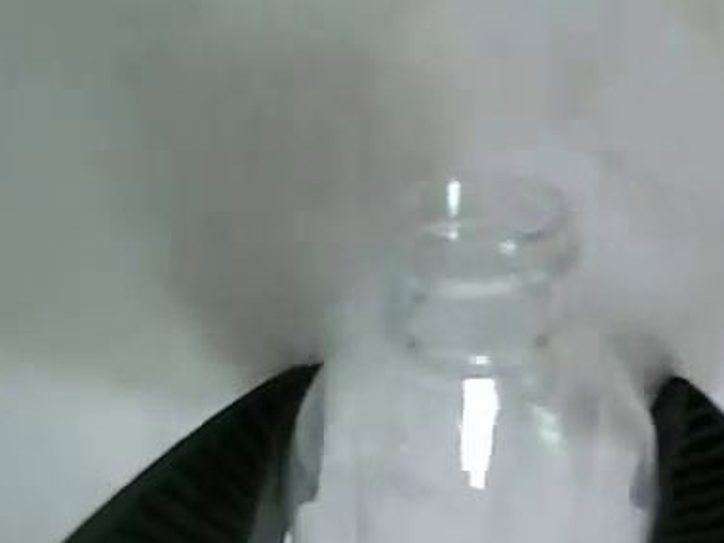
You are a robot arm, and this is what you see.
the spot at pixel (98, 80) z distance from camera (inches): 4.3
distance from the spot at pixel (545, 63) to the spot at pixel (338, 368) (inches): 2.0
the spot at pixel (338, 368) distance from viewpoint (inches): 4.9
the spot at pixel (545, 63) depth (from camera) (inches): 4.2
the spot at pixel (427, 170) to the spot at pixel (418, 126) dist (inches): 0.2
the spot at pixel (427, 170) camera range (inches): 4.4
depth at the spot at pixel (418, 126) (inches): 4.3
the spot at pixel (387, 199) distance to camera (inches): 4.5
